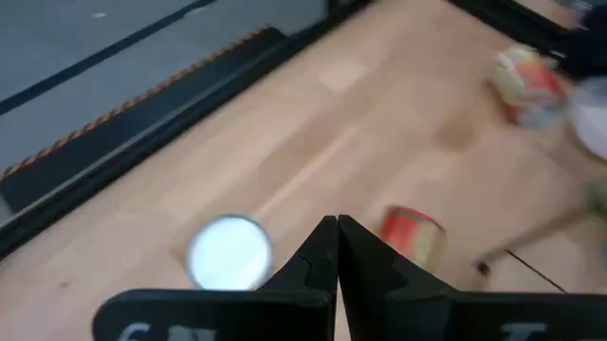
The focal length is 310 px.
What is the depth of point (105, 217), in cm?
34.1
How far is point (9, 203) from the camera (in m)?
0.34
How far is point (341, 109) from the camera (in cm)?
44.8
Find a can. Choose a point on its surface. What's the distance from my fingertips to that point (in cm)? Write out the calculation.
Where the fingertips would meet: at (334, 227), depth ≈ 11.0 cm
Can: at (412, 232), depth ≈ 30.3 cm
Forward = object depth - fingertip depth = 30.3 - 11.0 = 19.3 cm
Right of the fingertips ≈ 9.5 cm
Down from the fingertips ≈ 4.0 cm
Distance = √(forward² + right² + down²) = √(19.3² + 9.5² + 4.0²) = 21.9 cm
